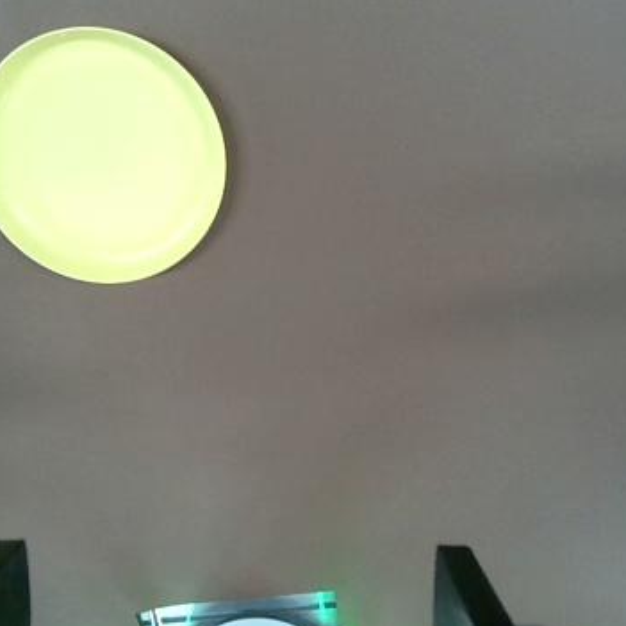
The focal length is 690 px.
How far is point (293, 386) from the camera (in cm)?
59.0
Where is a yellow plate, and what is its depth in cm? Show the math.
Pixel: (97, 152)
Edges: (3, 60), (191, 248)
Apparent size = √((191 - 3)² + (248 - 60)²) = 266 px
Actual size ≈ 18.4 cm
Distance = focal length · actual size / apparent size = 690 · 18.4 / 266 = 47.7 cm
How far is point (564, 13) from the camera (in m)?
0.48
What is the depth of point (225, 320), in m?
0.56
